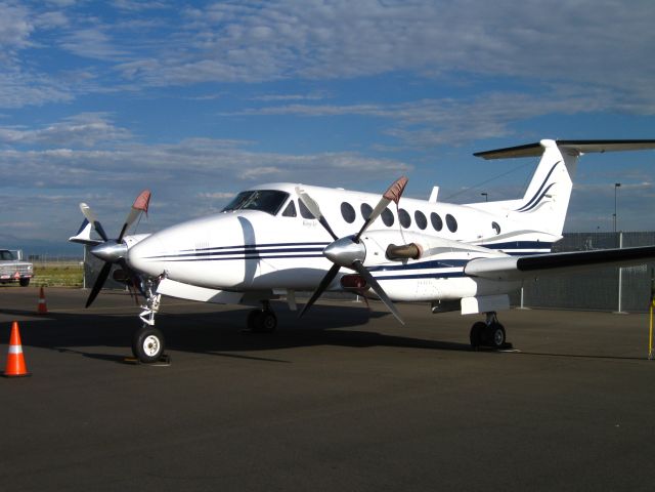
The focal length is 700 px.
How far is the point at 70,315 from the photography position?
21.8m

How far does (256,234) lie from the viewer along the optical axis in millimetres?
12328

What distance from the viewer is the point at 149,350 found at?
36.5ft

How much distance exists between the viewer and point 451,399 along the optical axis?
8.54 meters

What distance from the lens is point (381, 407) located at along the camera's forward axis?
805cm

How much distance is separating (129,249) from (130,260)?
24cm

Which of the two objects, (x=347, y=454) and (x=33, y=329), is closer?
(x=347, y=454)

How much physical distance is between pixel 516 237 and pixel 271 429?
1127 centimetres

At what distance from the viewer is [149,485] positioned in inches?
204

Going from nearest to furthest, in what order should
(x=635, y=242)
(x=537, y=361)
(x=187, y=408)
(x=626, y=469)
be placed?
(x=626, y=469), (x=187, y=408), (x=537, y=361), (x=635, y=242)

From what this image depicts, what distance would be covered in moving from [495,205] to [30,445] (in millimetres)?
13413

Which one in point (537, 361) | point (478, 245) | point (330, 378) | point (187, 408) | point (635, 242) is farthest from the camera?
point (635, 242)

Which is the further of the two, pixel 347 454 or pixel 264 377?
pixel 264 377

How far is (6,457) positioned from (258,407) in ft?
9.38

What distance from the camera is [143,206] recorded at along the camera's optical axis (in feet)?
41.3

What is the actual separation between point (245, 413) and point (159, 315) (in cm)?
1492

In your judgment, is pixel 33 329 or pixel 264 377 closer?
pixel 264 377

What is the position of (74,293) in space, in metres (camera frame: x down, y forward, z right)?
(2.32, 34.31, -12.35)

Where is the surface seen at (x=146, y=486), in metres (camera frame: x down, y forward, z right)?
(1.76, 5.16, -1.32)

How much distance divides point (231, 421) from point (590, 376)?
5.76 m

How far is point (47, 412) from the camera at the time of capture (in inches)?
305

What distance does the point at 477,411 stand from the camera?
7.82 meters

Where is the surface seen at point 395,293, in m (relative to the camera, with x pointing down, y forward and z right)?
(0.84, 12.49, 1.21)
